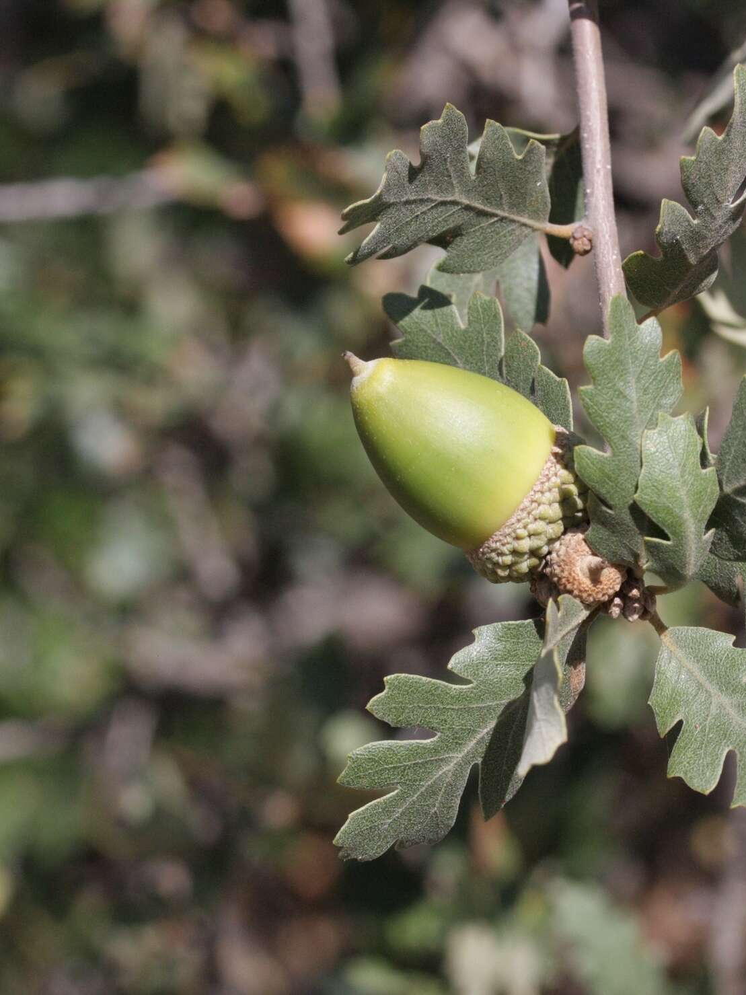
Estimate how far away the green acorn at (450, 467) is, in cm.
34.7
